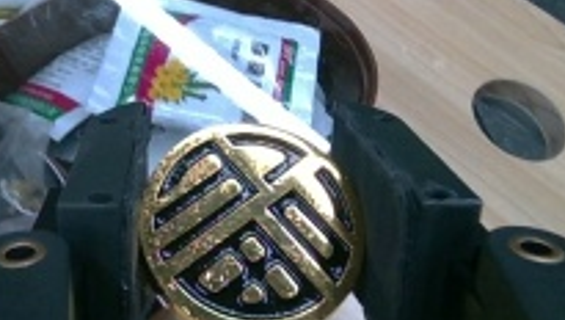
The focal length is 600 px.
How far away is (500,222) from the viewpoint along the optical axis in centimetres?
29.8

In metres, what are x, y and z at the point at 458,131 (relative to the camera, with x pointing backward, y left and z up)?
(-0.318, -0.087, 0.015)

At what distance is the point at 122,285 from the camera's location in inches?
2.85

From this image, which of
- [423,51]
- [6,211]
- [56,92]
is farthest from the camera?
[423,51]

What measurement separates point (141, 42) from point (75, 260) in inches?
6.56

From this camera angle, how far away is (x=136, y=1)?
234 mm

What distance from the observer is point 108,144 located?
8.5 cm

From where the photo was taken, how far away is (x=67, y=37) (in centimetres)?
25.6

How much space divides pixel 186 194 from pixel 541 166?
27.0 centimetres

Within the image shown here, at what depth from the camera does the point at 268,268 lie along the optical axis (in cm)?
8.7

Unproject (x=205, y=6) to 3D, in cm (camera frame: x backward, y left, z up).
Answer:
(-24.1, 3.2, 6.3)

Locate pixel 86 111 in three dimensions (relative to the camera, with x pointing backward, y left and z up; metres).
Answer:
(-0.211, 0.072, 0.017)

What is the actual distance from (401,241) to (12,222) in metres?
0.143

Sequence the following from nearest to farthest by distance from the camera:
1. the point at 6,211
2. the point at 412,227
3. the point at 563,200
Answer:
1. the point at 412,227
2. the point at 6,211
3. the point at 563,200

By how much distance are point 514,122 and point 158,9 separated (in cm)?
19.9

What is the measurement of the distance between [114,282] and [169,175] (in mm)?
22

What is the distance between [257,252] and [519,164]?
0.259 metres

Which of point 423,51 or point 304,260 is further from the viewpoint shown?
point 423,51

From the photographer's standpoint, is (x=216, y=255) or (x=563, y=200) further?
(x=563, y=200)

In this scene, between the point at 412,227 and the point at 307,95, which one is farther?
the point at 307,95

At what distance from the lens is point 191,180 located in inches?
3.56

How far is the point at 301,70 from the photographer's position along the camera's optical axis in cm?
23.9

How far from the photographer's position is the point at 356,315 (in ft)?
0.842
